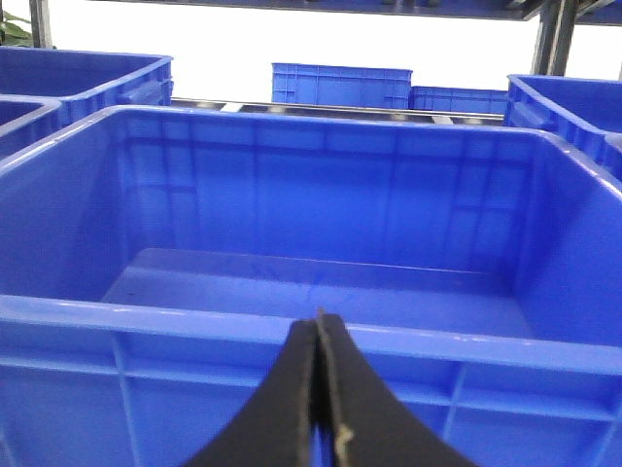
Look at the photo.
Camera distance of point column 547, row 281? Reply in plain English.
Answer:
The distance from the camera to point column 547, row 281 is 41.7cm.
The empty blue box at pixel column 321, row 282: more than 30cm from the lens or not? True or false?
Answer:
True
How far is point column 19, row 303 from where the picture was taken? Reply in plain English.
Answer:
The photo places point column 19, row 303 at a depth of 19.7cm.
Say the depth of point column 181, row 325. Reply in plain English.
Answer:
Point column 181, row 325 appears at a camera distance of 18.9cm.
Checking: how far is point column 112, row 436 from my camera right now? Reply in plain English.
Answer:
Along the camera's viewing axis, point column 112, row 436 is 22.3cm out.
